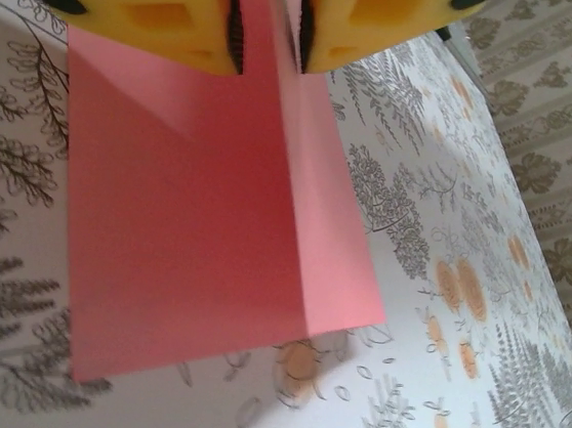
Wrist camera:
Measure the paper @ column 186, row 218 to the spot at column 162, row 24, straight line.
Approx. 3.5 centimetres.
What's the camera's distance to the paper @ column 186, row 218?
Approx. 7.5 centimetres.
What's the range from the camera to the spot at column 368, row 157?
Approx. 20.0 centimetres.
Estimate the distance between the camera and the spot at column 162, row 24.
Approx. 6.9 centimetres.
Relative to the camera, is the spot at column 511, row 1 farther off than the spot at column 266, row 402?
Yes.
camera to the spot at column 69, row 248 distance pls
Approx. 7.5 centimetres.
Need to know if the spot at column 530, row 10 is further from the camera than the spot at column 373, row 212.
Yes.
